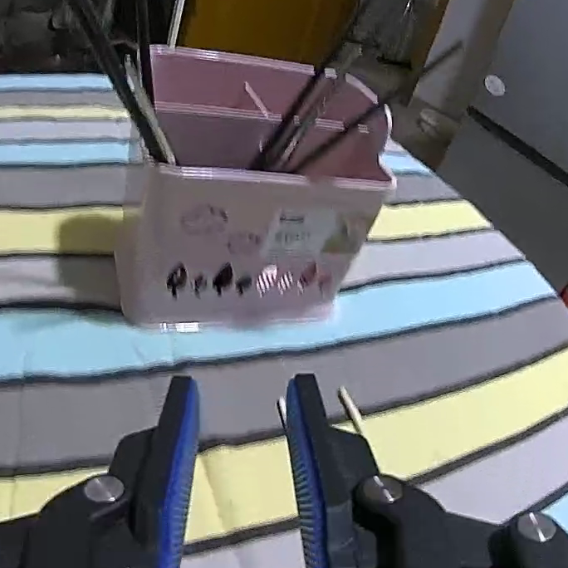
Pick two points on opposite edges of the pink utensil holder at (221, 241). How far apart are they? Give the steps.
True size: about 17.1 cm
Opposite edges: (238, 323), (281, 61)
Size in the image = sqrt((281 - 238)^2 + (323 - 61)^2) = 266 px
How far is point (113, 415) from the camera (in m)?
0.25
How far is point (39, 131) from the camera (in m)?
0.44
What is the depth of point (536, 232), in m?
1.16
